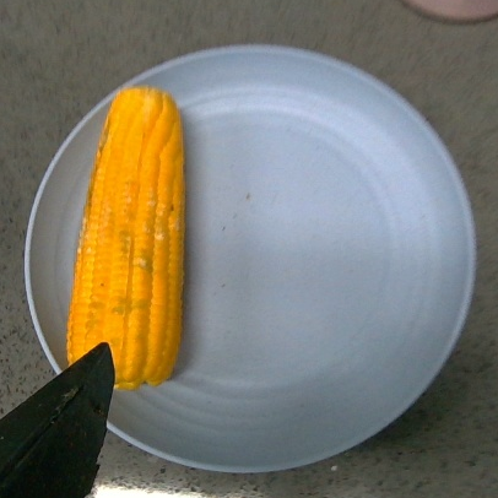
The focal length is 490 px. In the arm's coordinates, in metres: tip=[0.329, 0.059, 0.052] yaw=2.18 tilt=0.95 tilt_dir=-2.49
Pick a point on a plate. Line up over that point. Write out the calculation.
Plate: pixel (331, 228)
Going straight down, the gripper lands at: (298, 418)
Offset right in the picture ≈ 0.020 m
Offset up in the picture ≈ 0.098 m
Picture right, in the arm's axes = (cos(yaw), sin(yaw)) = (cos(2.18), sin(2.18)) = (-0.572, 0.820)
Picture up, in the arm's axes = (-sin(yaw), cos(yaw)) = (-0.820, -0.572)
Move = offset right × picture right + offset up × picture up = 0.020 × (-0.572, 0.820) + 0.098 × (-0.820, -0.572) = (-0.092, -0.040) m
Goal = tip + move = (0.329, 0.059) + (-0.092, -0.040) = (0.237, 0.019) m
Length of the move = √((-0.092)² + (-0.040)²) = 0.100 m
Lined up to begin with (within 0.02 m)? 0.100 ≥ 0.02, so no
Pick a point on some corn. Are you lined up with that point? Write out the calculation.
Corn: pixel (126, 307)
Going straight down, the gripper lands at: (298, 418)
Offset right in the picture ≈ -0.074 m
Offset up in the picture ≈ 0.042 m
Picture right, in the arm's axes = (cos(yaw), sin(yaw)) = (cos(2.18), sin(2.18)) = (-0.572, 0.820)
Picture up, in the arm's axes = (-sin(yaw), cos(yaw)) = (-0.820, -0.572)
Move = offset right × picture right + offset up × picture up = -0.074 × (-0.572, 0.820) + 0.042 × (-0.820, -0.572) = (0.008, -0.085) m
Goal = tip + move = (0.329, 0.059) + (0.008, -0.085) = (0.337, -0.026) m
Length of the move = √(0.008² + (-0.085)²) = 0.085 m
Lined up (within 0.02 m)? 0.085 ≥ 0.02, so no
